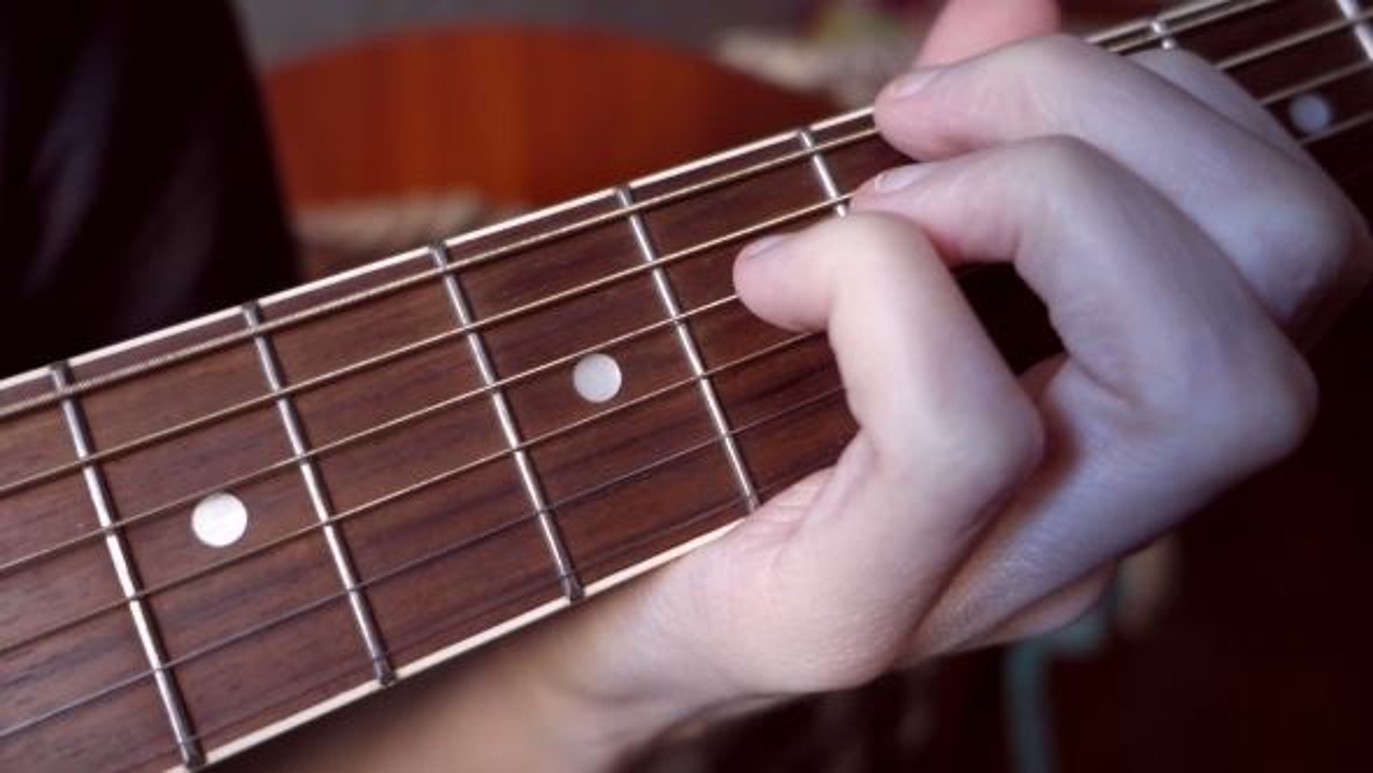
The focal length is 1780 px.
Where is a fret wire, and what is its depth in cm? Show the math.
Location: (322, 499)
Edges: (247, 303), (387, 681)
Span in the image = √((387 − 247)² + (681 − 303)²) = 403 px
Real span ≈ 5.0 cm
Depth = focal length × real span ÷ span in the image = 1780 × 5.0 ÷ 403 = 22.1 cm
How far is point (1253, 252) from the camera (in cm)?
21.9
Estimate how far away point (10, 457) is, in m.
0.213
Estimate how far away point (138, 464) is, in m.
0.217
